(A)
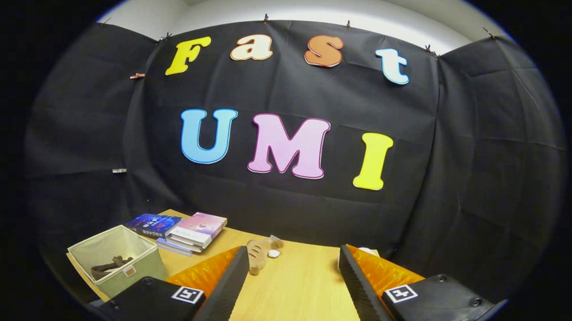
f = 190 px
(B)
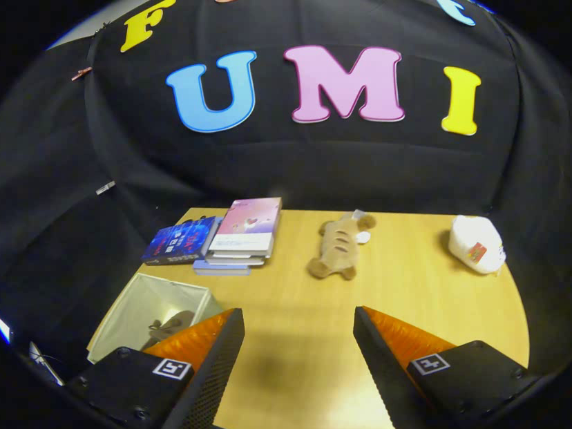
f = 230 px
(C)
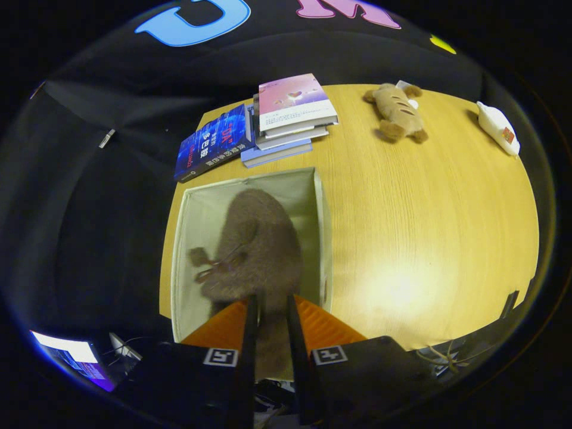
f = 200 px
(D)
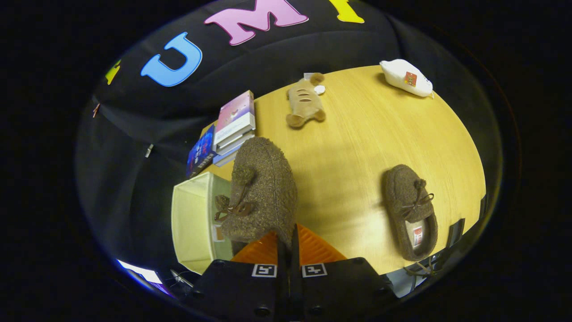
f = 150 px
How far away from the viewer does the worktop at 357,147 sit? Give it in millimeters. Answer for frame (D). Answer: 331 mm from the camera.
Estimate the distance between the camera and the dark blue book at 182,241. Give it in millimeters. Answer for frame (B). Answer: About 659 mm from the camera.
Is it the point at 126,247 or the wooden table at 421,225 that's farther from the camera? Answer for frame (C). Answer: The more distant is the point at 126,247.
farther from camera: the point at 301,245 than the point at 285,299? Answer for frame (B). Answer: yes
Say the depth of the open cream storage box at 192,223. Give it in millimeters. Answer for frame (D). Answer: Somewhere near 338 mm.
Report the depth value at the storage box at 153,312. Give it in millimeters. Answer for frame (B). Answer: Somewhere near 422 mm.
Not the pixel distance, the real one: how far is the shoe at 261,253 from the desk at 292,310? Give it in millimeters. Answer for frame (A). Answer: Close to 279 mm.
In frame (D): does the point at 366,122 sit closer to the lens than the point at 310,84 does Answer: yes
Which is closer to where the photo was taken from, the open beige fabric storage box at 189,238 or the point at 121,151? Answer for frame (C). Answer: Going with the open beige fabric storage box at 189,238.
